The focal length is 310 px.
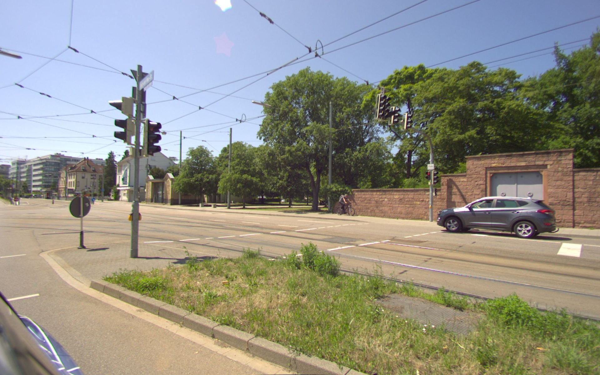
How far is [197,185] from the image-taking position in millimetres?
46869

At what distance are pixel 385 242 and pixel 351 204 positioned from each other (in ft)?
43.8

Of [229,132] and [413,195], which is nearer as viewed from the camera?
[413,195]

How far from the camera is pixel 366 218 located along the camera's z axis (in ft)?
77.9

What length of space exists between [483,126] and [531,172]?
6527 mm

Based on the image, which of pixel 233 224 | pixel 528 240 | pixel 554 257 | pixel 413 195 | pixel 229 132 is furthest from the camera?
pixel 229 132

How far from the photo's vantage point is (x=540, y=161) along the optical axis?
53.5 feet

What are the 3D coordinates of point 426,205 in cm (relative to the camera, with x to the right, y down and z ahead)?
(866, 123, 2056)

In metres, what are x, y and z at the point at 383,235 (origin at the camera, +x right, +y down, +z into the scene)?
(3.81, 2.07, 13.42)

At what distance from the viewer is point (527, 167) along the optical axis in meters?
16.7

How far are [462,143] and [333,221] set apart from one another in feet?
34.6

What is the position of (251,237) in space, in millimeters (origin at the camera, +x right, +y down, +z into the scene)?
(-1793, 2019, 12741)

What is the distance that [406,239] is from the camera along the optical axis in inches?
484

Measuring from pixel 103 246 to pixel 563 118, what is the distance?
37069 mm

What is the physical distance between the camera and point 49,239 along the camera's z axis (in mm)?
11562

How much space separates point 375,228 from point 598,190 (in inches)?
410

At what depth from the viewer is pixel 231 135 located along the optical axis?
41021 mm

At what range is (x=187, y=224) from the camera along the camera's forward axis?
19431 mm

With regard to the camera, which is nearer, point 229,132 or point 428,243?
point 428,243

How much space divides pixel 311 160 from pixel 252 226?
1247 centimetres

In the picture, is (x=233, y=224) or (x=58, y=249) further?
(x=233, y=224)

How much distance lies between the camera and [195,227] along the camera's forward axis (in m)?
17.4

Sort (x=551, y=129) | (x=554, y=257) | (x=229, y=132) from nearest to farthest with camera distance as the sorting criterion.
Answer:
(x=554, y=257) < (x=551, y=129) < (x=229, y=132)
